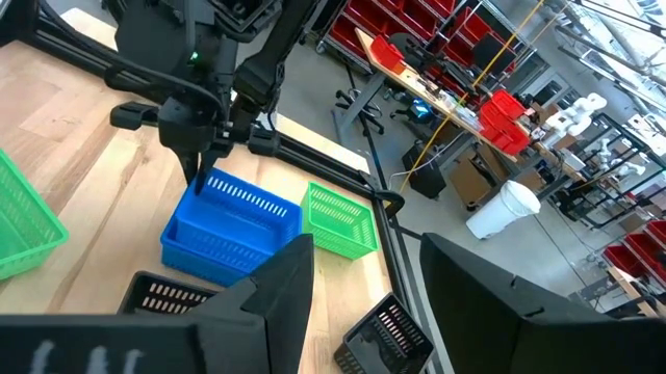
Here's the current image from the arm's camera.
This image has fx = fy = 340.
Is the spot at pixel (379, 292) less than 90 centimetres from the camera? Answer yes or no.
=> Yes.
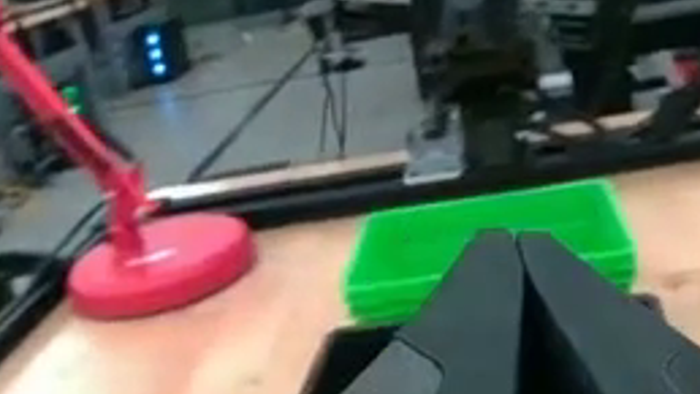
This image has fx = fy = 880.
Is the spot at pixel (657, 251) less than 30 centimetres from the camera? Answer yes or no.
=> No.
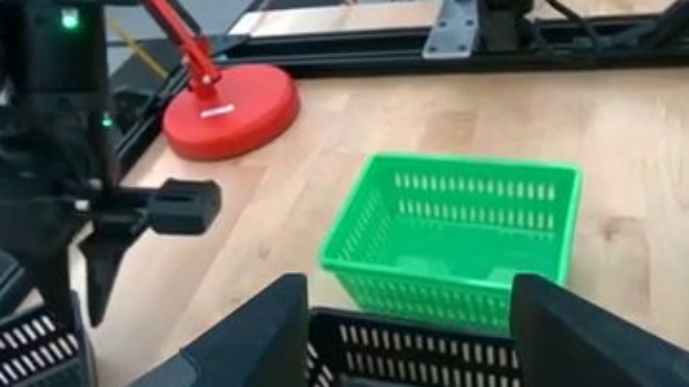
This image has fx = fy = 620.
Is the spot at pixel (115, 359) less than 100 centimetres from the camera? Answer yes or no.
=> Yes.
